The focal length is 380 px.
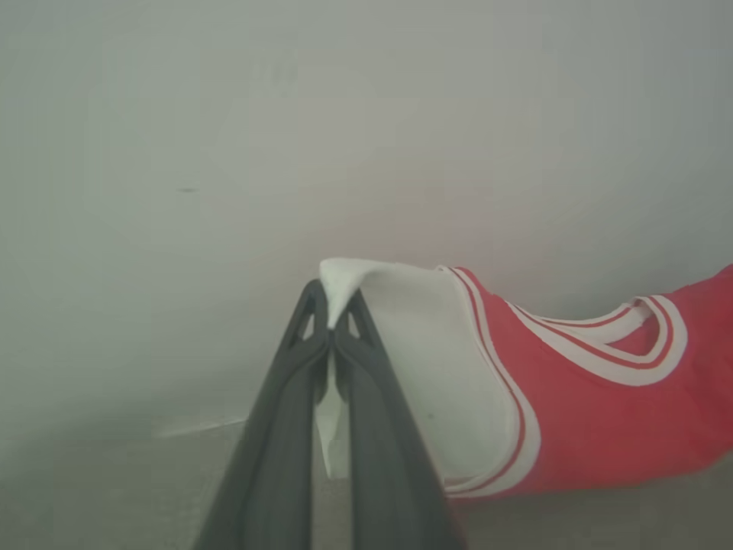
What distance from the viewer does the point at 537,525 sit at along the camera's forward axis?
9.48 inches

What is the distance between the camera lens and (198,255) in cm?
39.5

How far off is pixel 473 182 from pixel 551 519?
30.8 cm

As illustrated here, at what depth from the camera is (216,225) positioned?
38.1 centimetres

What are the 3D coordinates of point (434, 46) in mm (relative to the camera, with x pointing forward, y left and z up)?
(332, -62, 208)

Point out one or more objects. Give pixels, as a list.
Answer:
- garment (621,413)

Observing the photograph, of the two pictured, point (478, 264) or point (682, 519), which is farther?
point (478, 264)

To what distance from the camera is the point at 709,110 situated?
42.3 centimetres

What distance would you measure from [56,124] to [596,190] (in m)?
0.57

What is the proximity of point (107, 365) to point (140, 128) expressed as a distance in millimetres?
305

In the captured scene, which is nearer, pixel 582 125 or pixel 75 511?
pixel 75 511

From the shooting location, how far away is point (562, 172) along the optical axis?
0.43 meters

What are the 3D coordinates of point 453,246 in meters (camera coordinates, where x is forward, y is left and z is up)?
(0.452, -0.103, 0.035)

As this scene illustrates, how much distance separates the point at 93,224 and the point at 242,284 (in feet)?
0.53

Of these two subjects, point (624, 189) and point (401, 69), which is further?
point (624, 189)

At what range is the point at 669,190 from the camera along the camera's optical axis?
47.3cm

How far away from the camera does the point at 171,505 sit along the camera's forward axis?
0.25m

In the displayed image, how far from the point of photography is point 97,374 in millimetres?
449
